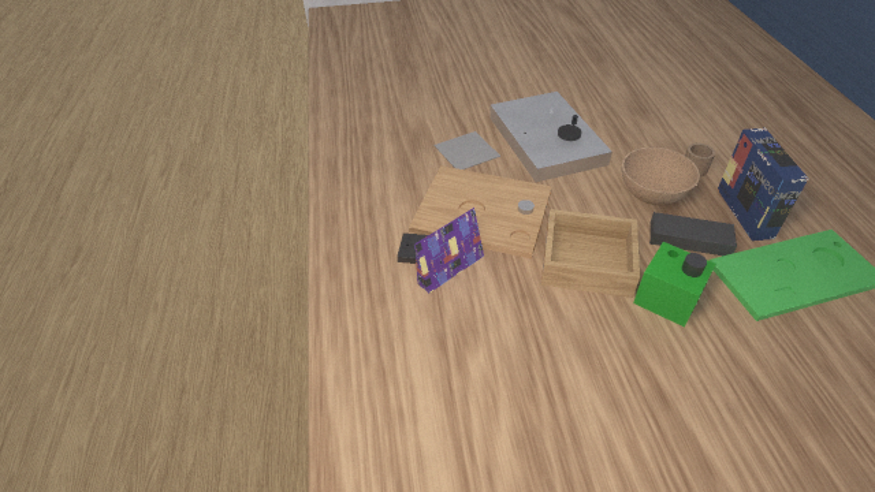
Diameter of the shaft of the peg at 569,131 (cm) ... 4.3
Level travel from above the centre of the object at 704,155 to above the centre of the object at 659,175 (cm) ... 11.5
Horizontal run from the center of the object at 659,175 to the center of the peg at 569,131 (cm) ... 18.3
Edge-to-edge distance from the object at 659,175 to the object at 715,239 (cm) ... 1.9
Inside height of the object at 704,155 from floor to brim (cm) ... 3.6
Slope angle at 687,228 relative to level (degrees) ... 0
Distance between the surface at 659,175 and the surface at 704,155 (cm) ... 10.0
